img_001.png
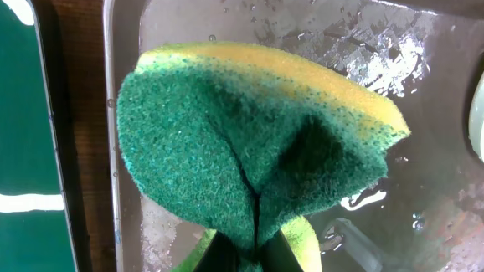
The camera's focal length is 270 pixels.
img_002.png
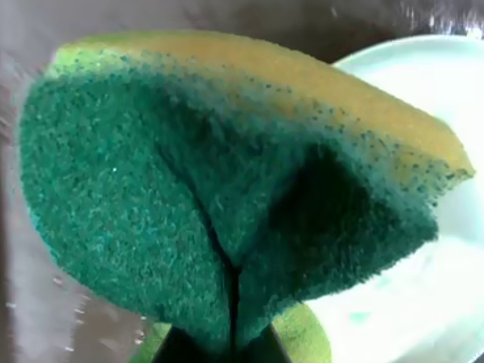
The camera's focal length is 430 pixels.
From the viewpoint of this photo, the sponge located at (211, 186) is 0.07 m away.
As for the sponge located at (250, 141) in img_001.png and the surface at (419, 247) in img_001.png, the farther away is the surface at (419, 247) in img_001.png.
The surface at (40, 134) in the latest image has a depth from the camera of 0.07 m.
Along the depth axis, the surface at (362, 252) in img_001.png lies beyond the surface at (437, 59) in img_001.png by 0.06 m.
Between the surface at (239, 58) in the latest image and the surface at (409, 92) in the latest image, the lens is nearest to the surface at (239, 58) in the latest image.
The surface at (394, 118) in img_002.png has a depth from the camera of 0.07 m.
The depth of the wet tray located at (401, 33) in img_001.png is 0.17 m.
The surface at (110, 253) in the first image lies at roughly 0.18 m from the camera.
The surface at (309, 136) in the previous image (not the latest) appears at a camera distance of 0.07 m.
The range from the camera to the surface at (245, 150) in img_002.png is 0.07 m.
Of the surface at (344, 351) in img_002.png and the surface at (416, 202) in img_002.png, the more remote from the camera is the surface at (344, 351) in img_002.png.
